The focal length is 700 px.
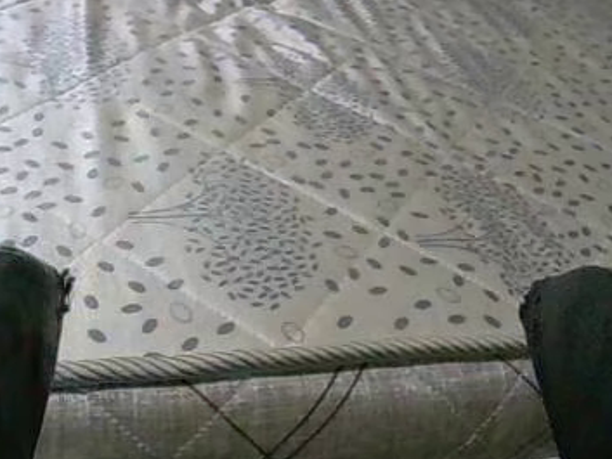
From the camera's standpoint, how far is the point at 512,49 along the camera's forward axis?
0.609 meters

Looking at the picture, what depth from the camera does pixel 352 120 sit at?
458 millimetres

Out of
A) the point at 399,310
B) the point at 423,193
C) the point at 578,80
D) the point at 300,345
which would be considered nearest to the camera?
the point at 300,345

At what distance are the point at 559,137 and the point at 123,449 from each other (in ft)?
1.225

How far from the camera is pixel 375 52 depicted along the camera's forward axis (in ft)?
1.775

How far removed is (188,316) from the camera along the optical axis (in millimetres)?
305

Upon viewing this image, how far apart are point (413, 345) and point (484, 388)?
0.138ft

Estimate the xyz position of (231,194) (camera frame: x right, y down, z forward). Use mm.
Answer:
(-40, -18, 373)

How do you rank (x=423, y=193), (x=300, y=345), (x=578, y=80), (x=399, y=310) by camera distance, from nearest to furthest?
1. (x=300, y=345)
2. (x=399, y=310)
3. (x=423, y=193)
4. (x=578, y=80)

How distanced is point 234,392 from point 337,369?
0.048 metres

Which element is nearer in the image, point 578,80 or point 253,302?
point 253,302

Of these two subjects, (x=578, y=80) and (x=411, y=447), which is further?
(x=578, y=80)

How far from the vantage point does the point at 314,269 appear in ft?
1.138

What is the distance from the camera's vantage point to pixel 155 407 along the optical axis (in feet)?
0.904

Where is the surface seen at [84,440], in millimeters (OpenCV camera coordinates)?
(-87, 83, 267)

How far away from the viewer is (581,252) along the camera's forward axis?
41.2cm

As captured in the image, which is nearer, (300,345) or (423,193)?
(300,345)

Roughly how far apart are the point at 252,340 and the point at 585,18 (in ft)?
1.837

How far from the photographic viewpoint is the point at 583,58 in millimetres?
633

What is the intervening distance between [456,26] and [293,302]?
382mm

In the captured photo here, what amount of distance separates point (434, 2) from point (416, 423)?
0.443 m

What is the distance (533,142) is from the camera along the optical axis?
49.3cm

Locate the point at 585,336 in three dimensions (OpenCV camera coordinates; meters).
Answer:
(0.033, 0.013, 0.088)
